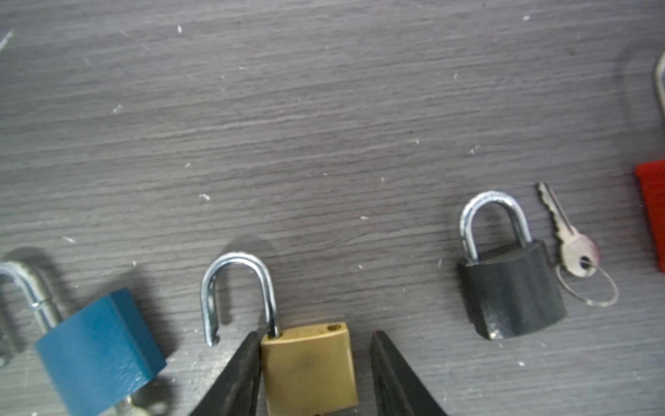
how much do we shift the wrist sideways to center the fingers on the brass padlock at (x=309, y=367)
0.2 cm left
What distance is the brass padlock at (x=309, y=367) from the camera at?
(1) 8.6 cm
(2) 3.8 cm
(3) 13.0 cm
(4) 5.7 cm
1
